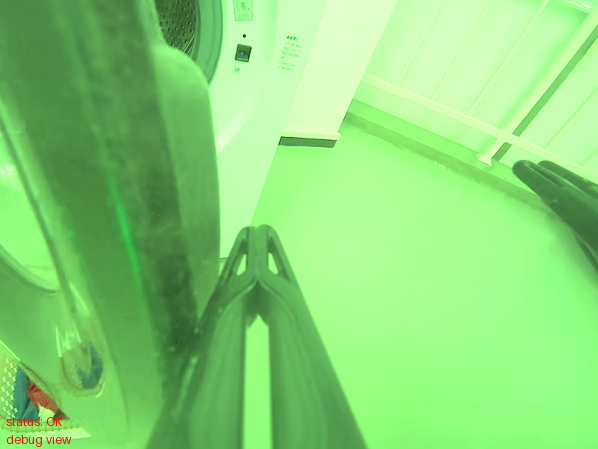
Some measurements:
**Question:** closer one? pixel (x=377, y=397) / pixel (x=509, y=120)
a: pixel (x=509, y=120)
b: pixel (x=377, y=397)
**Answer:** b

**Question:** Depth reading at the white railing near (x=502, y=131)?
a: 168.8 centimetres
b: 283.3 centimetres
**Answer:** a

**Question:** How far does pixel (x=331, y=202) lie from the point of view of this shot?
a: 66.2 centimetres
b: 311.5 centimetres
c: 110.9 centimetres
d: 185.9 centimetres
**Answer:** c

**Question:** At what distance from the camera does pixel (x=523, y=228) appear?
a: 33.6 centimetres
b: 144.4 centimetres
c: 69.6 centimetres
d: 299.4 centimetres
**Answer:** b

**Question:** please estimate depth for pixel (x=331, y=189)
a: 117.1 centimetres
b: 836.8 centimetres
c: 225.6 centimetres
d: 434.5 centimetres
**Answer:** a

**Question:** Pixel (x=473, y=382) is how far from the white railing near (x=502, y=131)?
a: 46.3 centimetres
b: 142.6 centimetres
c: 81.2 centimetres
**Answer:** b

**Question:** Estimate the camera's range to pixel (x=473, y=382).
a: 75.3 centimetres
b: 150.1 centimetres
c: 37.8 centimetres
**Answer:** a

